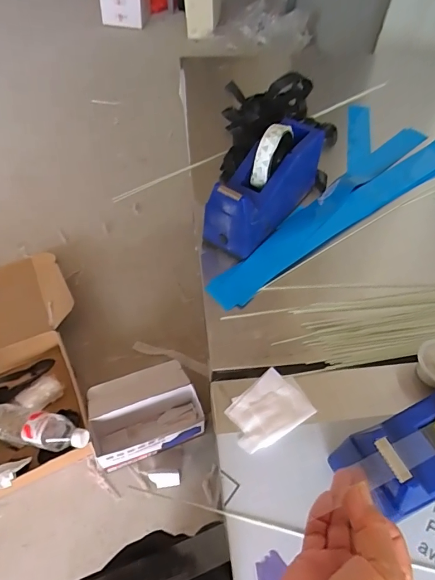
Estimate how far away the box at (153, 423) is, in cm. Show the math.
Opposite edges: (90, 433), (196, 393)
Real span ≈ 23.3 cm
Apparent span = √((196 - 90)² + (433 - 393)²) = 113 px
Focal length ≈ 400 px
Depth = focal length × real span / apparent span = 400 × 23.3 / 113 = 82.5 cm
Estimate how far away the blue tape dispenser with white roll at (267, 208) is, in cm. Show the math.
Opposite edges: (321, 131), (208, 244)
Real span ≈ 21.9 cm
Apparent span = √((321 - 208)² + (244 - 131)²) = 160 px
Depth = focal length × real span / apparent span = 400 × 21.9 / 160 = 54.8 cm
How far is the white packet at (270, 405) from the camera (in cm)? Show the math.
Opposite edges: (238, 445), (306, 396)
Real span ≈ 8.6 cm
Apparent span = √((306 - 238)² + (445 - 396)²) = 84 px
Depth = focal length × real span / apparent span = 400 × 8.6 / 84 = 41.0 cm
